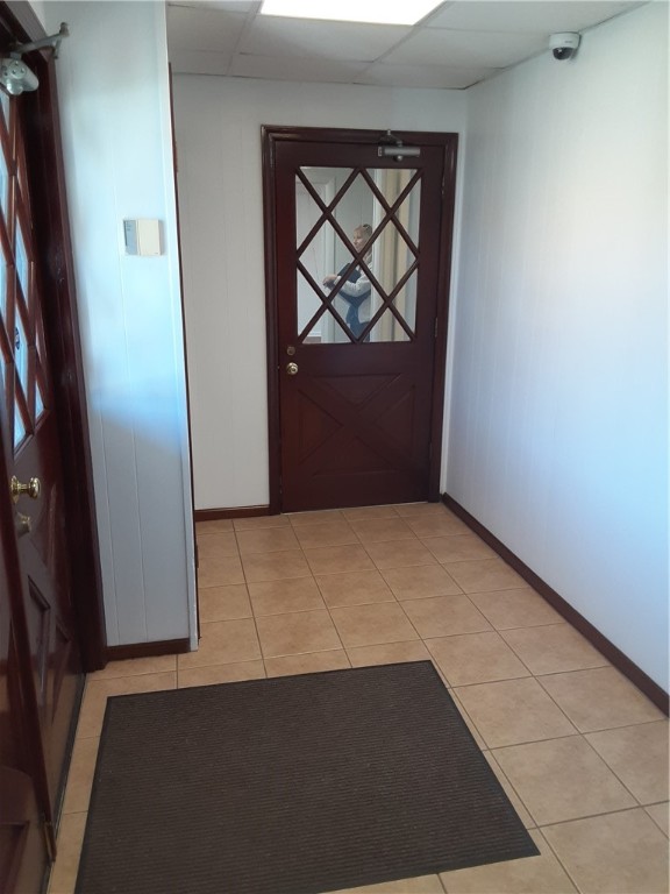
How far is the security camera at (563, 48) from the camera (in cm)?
272.1
